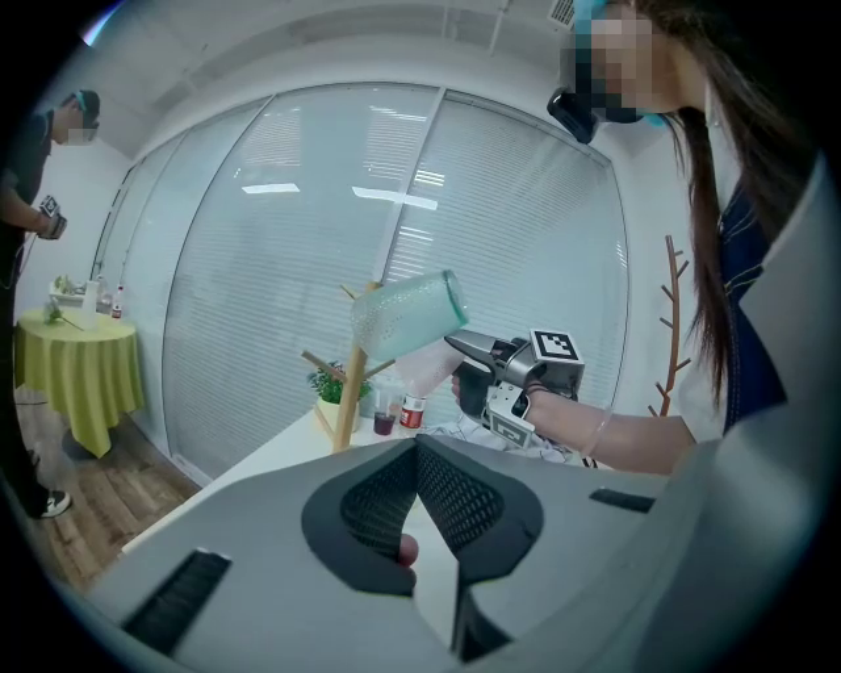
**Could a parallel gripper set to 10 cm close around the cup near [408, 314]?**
yes

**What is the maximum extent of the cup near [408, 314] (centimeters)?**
Approximately 11 cm.

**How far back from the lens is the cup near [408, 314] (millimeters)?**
Approximately 170 mm.

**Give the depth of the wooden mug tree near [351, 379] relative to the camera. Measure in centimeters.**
23 cm.

